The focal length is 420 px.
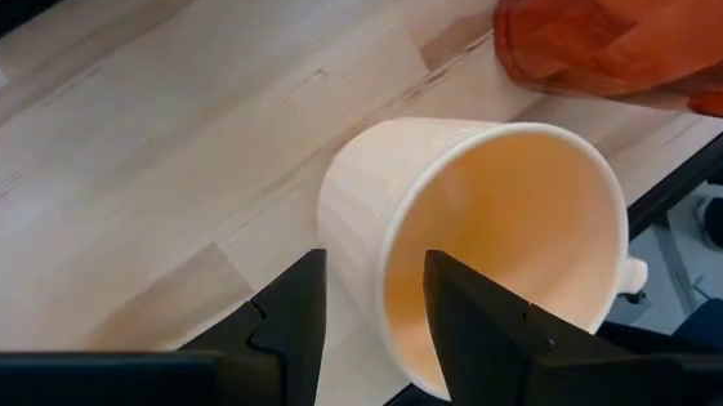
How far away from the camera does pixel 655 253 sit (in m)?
1.510

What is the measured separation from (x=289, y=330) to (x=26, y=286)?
0.533ft

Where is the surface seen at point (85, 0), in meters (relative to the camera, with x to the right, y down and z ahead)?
(-0.103, -0.075, 0.149)

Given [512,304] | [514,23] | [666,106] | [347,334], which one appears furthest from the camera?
[347,334]

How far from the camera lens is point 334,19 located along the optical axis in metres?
0.181

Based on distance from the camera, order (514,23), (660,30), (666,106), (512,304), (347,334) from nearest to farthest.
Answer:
(512,304) < (660,30) < (666,106) < (514,23) < (347,334)

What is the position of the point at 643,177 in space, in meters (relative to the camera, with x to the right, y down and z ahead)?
(0.176, -0.016, 0.265)

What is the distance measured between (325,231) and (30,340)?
0.134 metres

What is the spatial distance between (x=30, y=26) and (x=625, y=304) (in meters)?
1.781

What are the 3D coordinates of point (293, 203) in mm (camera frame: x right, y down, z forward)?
(-32, 0, 194)

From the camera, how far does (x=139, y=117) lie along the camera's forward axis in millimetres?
164

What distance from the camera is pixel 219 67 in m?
0.170

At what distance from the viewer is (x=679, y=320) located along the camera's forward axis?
161.9 centimetres

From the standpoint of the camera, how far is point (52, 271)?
16.7 cm

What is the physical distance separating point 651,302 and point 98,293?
1828 mm

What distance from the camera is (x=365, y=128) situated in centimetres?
19.7

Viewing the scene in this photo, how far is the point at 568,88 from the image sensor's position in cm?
18.8

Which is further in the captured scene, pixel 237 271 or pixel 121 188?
pixel 237 271

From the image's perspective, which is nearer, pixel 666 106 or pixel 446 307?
pixel 446 307

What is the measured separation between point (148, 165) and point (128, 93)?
30 mm

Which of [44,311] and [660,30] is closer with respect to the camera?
[660,30]

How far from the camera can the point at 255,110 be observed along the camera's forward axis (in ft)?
0.586

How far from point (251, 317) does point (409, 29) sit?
164 millimetres
